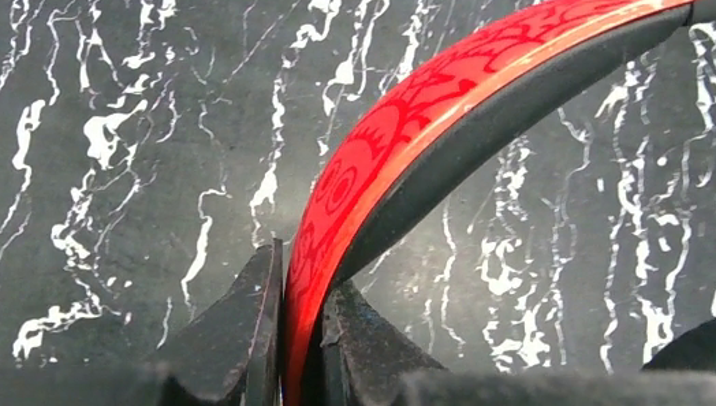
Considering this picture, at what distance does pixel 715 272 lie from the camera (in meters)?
0.495

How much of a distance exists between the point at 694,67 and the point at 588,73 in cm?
49.3

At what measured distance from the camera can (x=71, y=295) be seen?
0.398 metres

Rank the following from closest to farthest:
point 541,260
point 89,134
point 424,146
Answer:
point 424,146 → point 89,134 → point 541,260

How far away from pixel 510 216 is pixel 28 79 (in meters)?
0.377

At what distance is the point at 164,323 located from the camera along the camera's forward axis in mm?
408

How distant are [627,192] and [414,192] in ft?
1.428

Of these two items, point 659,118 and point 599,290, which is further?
point 659,118

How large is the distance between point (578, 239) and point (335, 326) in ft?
1.362

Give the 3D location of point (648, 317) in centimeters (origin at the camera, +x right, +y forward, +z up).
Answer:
(22.5, 47.8, -8.9)

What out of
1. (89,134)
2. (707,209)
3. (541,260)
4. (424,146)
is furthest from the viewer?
(707,209)

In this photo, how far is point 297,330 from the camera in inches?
4.13

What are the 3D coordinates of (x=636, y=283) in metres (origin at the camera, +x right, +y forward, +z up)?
(0.217, 0.481, -0.063)

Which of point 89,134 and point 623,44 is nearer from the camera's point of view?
point 623,44

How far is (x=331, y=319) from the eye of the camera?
4.08 inches

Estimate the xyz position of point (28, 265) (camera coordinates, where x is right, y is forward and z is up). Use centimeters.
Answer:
(-23.1, 39.5, -4.4)

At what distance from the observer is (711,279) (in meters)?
0.493

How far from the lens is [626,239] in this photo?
19.07 inches

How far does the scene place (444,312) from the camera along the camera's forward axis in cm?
44.8

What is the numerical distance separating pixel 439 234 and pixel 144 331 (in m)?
0.227

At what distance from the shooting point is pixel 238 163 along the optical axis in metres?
0.433

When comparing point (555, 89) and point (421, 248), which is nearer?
point (555, 89)
